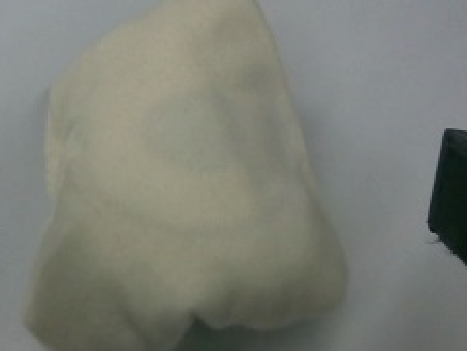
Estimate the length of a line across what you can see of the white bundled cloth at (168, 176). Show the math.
Real span ≈ 6.0 cm
Opposite edges: (54, 213), (300, 135)
Span in pixels = sqrt((300 - 54)^2 + (213 - 135)^2) = 258 px
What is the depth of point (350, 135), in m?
0.158
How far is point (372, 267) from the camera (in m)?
0.137
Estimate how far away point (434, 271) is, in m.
0.135
